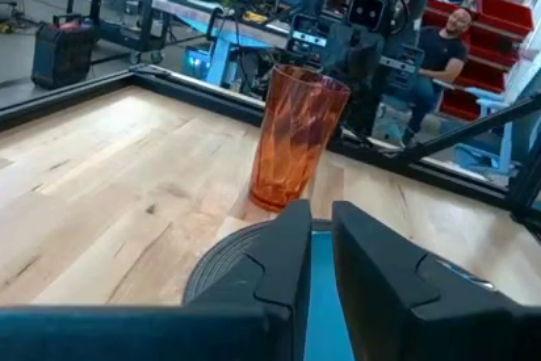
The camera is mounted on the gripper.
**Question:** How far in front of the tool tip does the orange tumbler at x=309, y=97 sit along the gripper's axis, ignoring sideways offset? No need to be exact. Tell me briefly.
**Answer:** Still 36 cm.

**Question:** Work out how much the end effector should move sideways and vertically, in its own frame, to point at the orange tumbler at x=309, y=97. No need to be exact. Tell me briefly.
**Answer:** Move 2 cm to the right and 5 cm down.

